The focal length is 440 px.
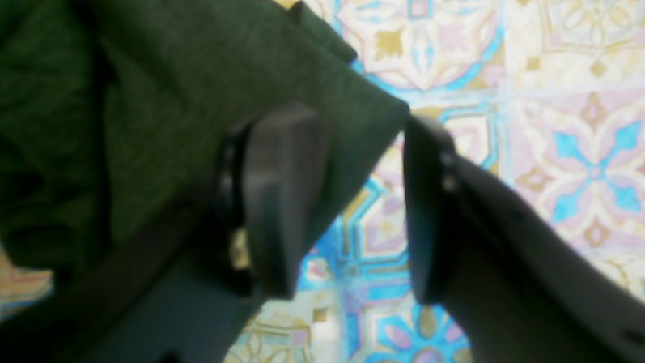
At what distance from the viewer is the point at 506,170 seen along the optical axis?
0.223 metres

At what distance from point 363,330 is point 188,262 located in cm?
17.2

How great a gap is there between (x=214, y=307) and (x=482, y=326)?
5.1 centimetres

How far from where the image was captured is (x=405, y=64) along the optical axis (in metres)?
0.220

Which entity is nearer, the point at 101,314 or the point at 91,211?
the point at 101,314

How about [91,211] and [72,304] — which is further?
[91,211]

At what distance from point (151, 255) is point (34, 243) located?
0.521 feet

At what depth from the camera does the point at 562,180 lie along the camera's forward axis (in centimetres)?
22.4

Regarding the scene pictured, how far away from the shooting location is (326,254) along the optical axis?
0.742ft

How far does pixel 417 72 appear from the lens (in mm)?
220

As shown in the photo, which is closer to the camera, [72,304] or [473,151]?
[72,304]

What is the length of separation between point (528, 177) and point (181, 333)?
0.653ft

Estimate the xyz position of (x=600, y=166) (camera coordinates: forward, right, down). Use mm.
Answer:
(223, 145, -8)

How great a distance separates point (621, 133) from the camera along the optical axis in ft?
0.729

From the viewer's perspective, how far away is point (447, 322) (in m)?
0.229

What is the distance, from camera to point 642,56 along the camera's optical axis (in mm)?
219

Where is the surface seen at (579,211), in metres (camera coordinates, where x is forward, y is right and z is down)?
(0.225, 0.134, 0.015)

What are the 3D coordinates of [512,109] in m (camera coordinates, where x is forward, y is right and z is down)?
(0.221, 0.097, -0.037)

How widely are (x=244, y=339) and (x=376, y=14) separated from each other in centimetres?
17.6

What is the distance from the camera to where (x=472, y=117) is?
22.1 cm

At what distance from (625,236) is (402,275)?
12.0cm
